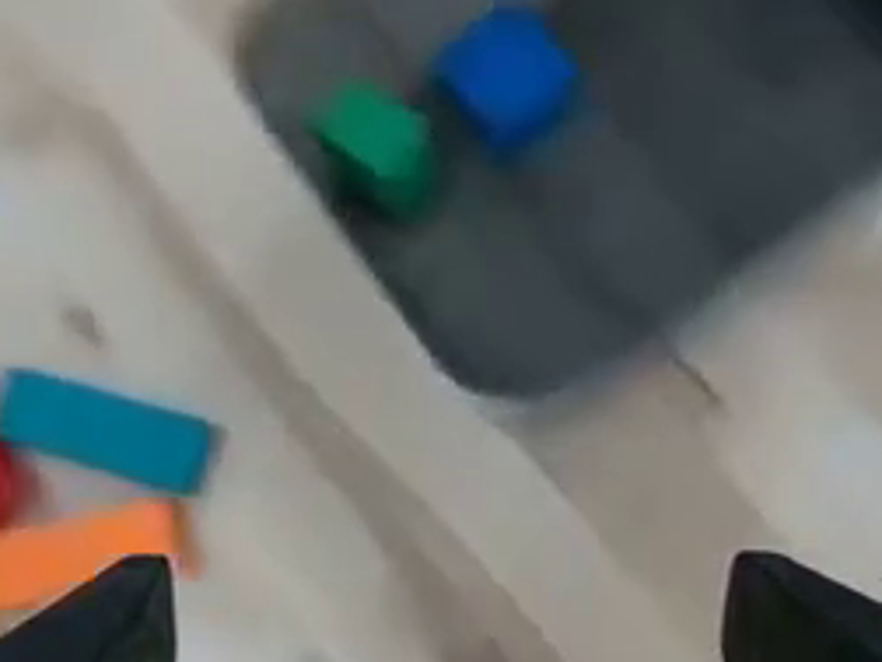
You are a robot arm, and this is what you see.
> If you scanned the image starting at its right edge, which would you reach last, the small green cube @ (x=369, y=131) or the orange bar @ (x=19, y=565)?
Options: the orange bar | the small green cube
the orange bar
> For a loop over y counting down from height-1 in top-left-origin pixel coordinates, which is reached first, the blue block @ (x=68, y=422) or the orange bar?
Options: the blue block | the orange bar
the orange bar
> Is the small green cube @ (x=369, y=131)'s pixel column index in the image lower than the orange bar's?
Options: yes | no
no
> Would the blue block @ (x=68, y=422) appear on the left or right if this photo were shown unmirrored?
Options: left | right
left
